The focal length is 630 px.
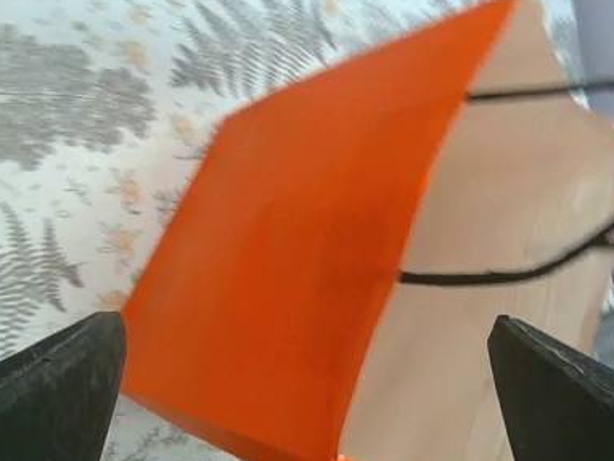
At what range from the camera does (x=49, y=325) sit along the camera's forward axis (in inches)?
15.66

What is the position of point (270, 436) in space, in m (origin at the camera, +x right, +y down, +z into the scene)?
(-0.013, 0.076, 0.230)

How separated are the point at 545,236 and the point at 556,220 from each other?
0.010m

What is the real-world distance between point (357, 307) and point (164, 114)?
10.93 inches

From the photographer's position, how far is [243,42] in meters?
0.490

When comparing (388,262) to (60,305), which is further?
(60,305)

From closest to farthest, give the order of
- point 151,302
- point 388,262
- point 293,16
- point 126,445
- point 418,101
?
point 388,262 → point 418,101 → point 151,302 → point 126,445 → point 293,16

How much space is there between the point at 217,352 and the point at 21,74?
0.233 meters

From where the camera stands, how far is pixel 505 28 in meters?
0.256

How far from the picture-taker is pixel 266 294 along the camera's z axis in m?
0.278

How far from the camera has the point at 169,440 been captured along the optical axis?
0.437m

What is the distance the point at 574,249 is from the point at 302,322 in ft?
0.440

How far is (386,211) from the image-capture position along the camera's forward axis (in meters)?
0.235

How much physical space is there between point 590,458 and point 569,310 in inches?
8.31

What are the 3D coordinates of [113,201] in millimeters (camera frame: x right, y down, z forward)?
(-130, -19, 426)

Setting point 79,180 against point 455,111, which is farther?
point 79,180

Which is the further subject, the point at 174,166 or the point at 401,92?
the point at 174,166

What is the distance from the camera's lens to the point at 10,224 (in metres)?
0.389

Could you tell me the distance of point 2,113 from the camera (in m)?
0.390

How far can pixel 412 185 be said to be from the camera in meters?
0.229

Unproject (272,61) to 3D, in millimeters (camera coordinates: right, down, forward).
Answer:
(-27, -133, 504)

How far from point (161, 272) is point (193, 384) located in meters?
0.122

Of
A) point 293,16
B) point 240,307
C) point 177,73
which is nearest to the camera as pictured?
point 240,307
